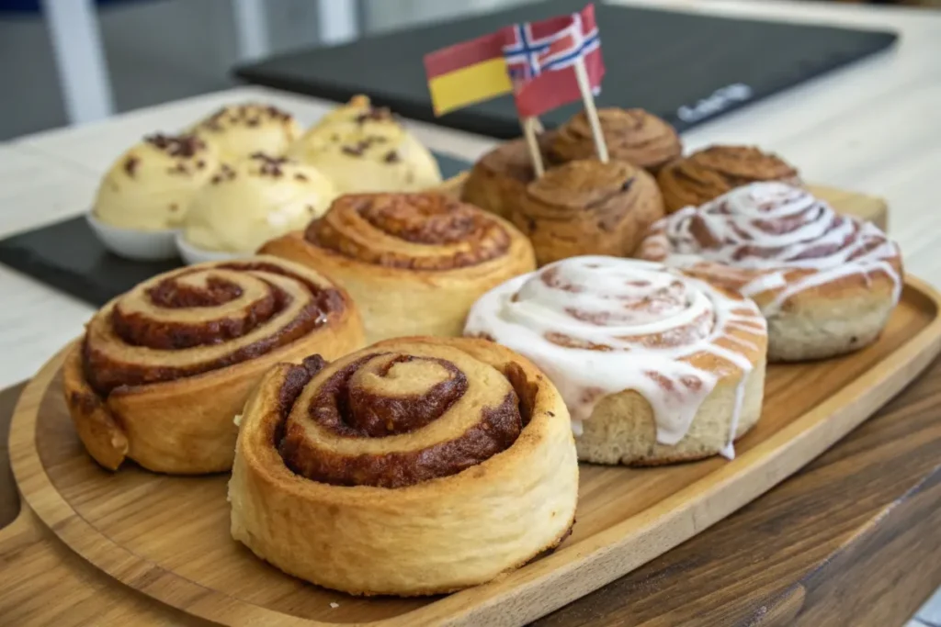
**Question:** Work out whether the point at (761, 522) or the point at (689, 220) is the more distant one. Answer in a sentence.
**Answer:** When the point at (761, 522) and the point at (689, 220) are compared by camera distance, the farther is the point at (689, 220).

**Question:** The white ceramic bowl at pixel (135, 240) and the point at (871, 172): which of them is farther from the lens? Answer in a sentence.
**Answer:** Between the point at (871, 172) and the white ceramic bowl at pixel (135, 240), the one that lies farther from the camera is the point at (871, 172).

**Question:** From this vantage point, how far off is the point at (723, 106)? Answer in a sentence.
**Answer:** The z-distance from the camera to the point at (723, 106) is 94 centimetres.

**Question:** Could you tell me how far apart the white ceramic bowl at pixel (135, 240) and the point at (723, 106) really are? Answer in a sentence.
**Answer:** The 3D distance between the white ceramic bowl at pixel (135, 240) and the point at (723, 106) comes to 38 centimetres.

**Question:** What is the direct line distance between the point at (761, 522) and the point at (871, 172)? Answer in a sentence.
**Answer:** The distance separating the point at (761, 522) and the point at (871, 172) is roughly 39 centimetres.

